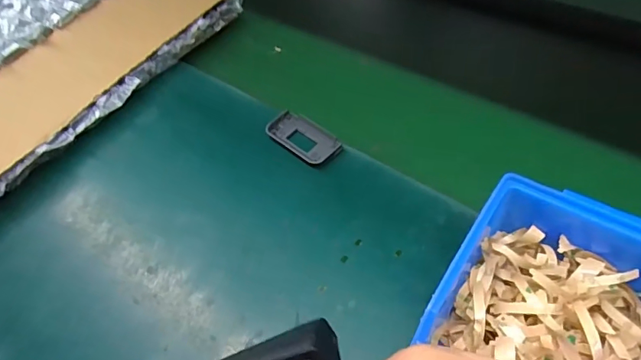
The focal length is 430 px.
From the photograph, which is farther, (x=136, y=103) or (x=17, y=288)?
(x=136, y=103)

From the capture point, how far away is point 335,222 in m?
0.35

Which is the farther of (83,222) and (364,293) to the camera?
(83,222)

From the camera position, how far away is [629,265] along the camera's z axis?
26.8 centimetres

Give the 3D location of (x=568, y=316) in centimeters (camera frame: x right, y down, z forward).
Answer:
(14.7, 8.1, 25.1)

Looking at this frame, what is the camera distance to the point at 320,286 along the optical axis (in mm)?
316

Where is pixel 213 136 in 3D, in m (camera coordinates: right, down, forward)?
(-0.107, -0.043, 0.427)

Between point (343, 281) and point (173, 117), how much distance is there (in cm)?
26.1

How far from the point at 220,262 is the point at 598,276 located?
266mm

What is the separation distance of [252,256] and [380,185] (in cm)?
12.1

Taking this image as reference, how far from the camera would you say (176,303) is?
321 mm

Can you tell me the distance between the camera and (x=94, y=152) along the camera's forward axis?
432 mm

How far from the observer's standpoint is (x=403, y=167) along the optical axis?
19.34 inches

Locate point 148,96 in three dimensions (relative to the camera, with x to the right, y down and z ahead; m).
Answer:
(-0.191, -0.093, 0.473)

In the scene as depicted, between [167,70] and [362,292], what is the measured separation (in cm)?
34.5

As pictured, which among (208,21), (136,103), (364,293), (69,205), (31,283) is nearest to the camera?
(364,293)

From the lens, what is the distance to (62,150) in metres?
0.42

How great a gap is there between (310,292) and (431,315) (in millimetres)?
106

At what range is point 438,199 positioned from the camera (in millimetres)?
349

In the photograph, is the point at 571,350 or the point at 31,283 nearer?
the point at 571,350

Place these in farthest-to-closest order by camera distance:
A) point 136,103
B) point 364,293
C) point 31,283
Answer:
1. point 136,103
2. point 31,283
3. point 364,293

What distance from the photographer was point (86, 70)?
21.97 inches

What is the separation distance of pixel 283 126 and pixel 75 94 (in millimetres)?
332
